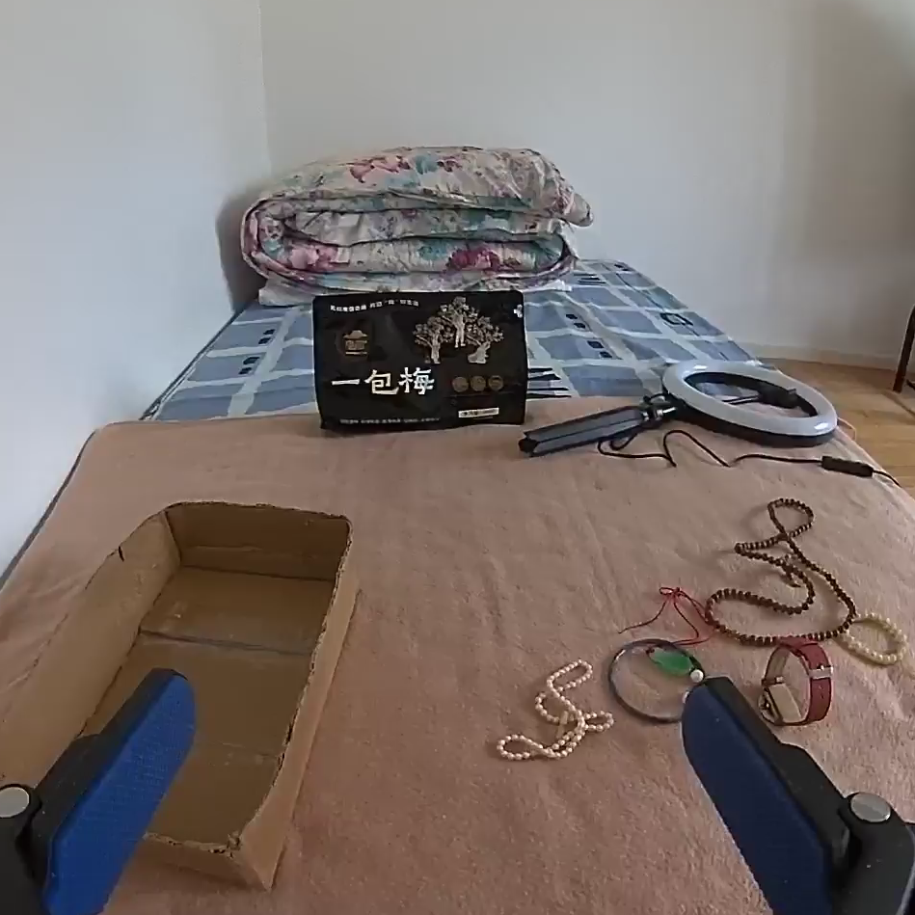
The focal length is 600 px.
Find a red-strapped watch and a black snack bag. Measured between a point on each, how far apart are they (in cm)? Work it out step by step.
Red-strapped watch: at (781, 703), depth ≈ 33.1 cm
Black snack bag: at (395, 360), depth ≈ 63.8 cm
Offset across the image ≈ 39.9 cm
Depth offset = 63.8 − 33.1 = 30.7 cm
Straight-line distance = √(offset across the image² + depth offset²) = √(39.9² + 30.7²) = 50.3 cm
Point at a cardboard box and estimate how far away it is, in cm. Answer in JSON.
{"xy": [240, 599], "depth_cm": 43.4}
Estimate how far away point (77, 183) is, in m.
0.57
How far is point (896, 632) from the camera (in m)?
0.37
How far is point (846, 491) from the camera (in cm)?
54.8
